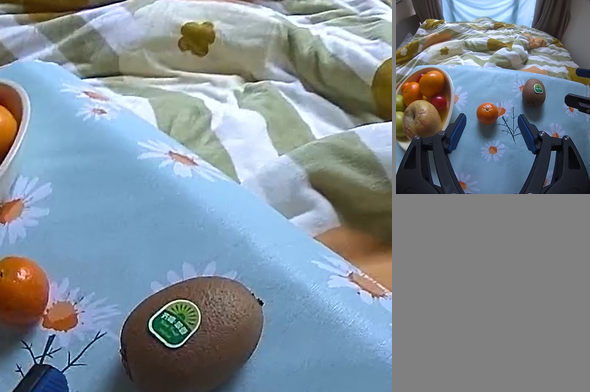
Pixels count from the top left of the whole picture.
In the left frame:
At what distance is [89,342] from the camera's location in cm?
21.7

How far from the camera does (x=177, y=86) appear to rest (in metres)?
0.69

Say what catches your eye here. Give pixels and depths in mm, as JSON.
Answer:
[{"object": "green sticker", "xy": [173, 324], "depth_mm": 177}, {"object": "small mandarin", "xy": [15, 291], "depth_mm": 213}]

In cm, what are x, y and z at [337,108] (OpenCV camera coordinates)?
(19.2, -12.4, 59.0)

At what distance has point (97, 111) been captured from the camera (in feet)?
1.18

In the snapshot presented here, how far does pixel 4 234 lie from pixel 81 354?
0.363 feet

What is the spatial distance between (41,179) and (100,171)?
4.7 cm

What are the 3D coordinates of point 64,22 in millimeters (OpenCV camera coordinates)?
(-264, -344, 813)

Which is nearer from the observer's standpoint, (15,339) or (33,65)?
(15,339)

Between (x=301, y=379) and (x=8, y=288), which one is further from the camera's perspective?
(x=8, y=288)

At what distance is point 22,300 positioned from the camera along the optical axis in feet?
0.70

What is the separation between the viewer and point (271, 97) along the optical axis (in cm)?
60.0

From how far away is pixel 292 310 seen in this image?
0.688 feet

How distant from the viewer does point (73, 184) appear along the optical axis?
0.30 m

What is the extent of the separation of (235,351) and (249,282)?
2.11 inches

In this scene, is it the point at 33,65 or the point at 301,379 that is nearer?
the point at 301,379

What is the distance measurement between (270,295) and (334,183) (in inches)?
8.40

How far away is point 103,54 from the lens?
0.75m
